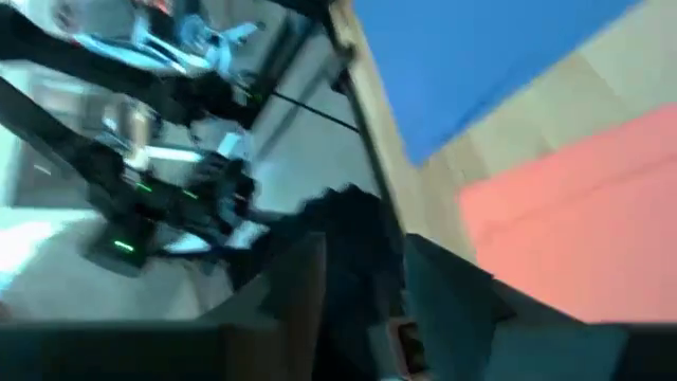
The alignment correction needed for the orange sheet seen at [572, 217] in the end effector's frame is 13 centimetres to the right and 3 centimetres down.
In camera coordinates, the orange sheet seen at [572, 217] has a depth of 21 centimetres.
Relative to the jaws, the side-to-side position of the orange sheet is 13 centimetres to the right.
